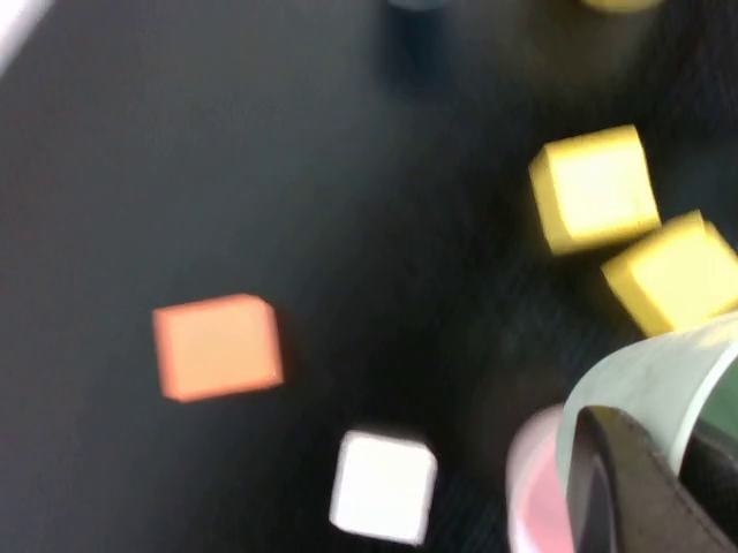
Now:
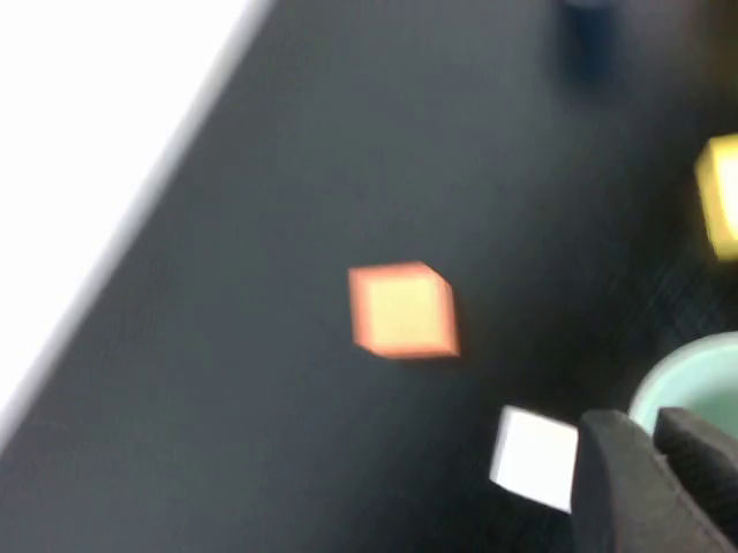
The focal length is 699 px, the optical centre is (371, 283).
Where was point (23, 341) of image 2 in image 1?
out of view
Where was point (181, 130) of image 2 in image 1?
out of view
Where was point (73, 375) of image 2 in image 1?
out of view
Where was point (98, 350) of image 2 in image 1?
out of view
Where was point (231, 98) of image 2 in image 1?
out of view
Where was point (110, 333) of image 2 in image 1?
out of view
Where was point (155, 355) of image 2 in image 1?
out of view
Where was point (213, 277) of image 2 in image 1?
out of view
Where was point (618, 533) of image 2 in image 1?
on the gripper
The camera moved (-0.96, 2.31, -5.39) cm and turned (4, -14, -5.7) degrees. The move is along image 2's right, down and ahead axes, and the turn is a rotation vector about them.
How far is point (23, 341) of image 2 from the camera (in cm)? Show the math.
In image 1: out of view, so can't triangulate
Estimated depth: about 41.6 cm
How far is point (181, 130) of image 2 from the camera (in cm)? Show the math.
In image 1: out of view, so can't triangulate
Estimated depth: about 43.2 cm
